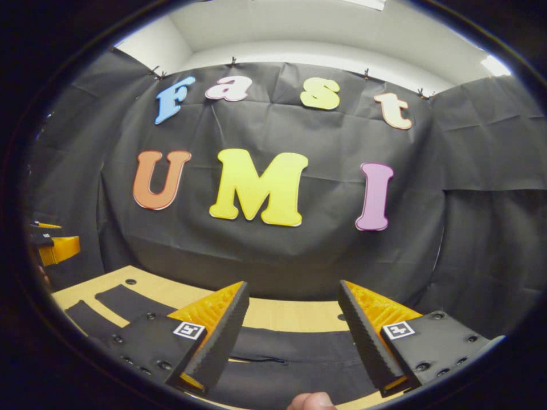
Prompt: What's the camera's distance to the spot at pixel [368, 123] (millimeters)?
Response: 657 millimeters

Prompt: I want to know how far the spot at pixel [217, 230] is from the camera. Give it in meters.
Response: 0.643 meters

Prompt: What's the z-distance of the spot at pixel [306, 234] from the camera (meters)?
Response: 0.636 meters

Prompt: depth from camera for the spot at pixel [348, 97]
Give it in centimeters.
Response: 67.3 centimeters

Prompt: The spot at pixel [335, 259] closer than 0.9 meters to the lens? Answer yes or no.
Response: yes

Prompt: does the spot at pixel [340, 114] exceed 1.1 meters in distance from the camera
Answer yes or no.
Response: no

